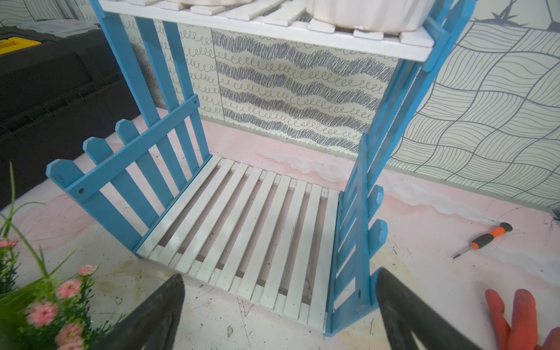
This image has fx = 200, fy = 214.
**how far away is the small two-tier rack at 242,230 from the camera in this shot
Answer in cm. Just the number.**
31.0

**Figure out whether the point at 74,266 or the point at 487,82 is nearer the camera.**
point at 74,266

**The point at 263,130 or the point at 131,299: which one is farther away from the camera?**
point at 263,130

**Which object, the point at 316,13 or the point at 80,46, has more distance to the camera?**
point at 80,46

